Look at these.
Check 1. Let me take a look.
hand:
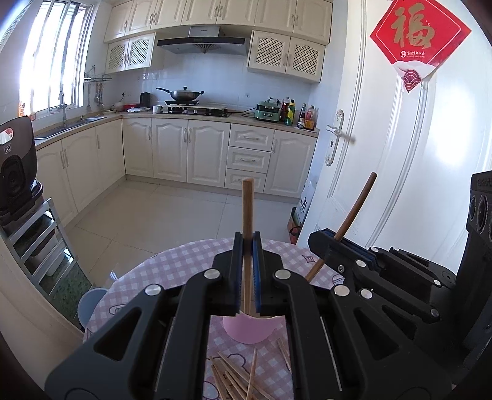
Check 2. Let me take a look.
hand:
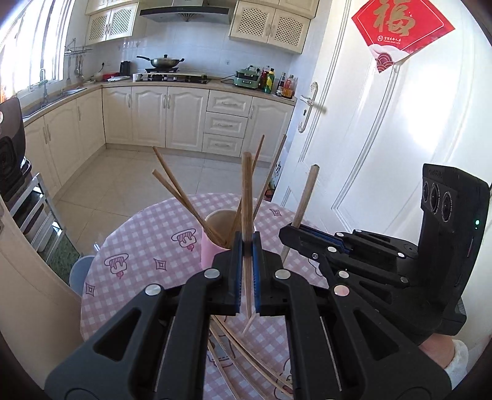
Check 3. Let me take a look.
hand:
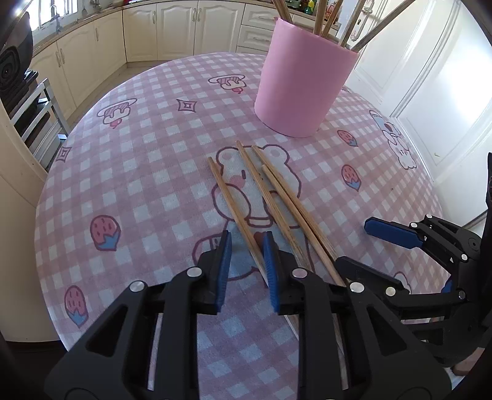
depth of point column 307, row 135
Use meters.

Looks like 0.19 metres.

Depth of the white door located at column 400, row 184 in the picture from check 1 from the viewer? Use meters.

It's 0.39 metres away.

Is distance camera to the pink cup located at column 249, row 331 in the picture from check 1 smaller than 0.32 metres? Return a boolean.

true

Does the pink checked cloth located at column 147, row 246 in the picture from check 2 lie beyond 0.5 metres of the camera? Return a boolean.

false

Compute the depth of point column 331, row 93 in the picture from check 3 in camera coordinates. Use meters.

About 0.15 metres.

